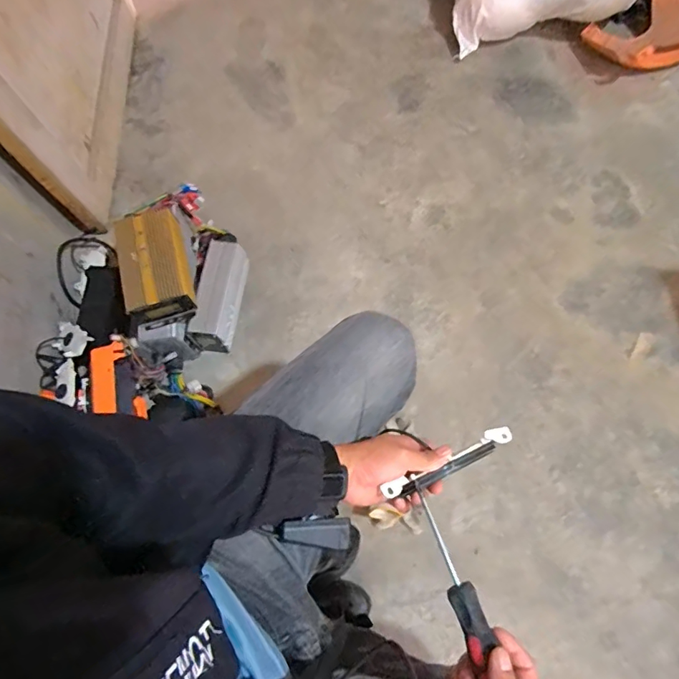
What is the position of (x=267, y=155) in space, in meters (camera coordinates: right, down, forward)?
(-0.186, -0.476, 1.171)

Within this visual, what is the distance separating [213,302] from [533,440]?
71.4 centimetres

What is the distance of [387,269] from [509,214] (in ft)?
1.071

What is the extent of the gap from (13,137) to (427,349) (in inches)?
37.91

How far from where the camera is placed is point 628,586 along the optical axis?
81.8 cm

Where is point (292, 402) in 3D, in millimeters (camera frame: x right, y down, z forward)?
(-51, 68, 495)

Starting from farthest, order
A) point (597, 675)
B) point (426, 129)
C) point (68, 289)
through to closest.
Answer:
point (426, 129), point (68, 289), point (597, 675)

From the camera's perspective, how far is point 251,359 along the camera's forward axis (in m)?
1.043

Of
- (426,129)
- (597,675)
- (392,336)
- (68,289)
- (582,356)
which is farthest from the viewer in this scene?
(426,129)

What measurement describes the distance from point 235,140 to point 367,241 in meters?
0.455

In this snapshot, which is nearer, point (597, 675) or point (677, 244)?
point (597, 675)

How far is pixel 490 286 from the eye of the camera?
1.031 meters

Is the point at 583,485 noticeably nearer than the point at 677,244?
Yes

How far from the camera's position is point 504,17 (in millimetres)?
1145

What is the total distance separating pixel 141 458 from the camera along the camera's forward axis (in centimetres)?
34.7

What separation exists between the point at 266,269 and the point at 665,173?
978 millimetres

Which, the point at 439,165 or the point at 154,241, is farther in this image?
the point at 439,165

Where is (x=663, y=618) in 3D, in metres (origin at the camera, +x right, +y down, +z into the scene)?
(0.573, 0.493, 0.802)

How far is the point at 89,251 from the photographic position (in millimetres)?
1149

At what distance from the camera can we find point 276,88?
4.068ft

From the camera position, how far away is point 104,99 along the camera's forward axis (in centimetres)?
113.7

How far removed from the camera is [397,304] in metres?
1.040

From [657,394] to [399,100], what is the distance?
941mm
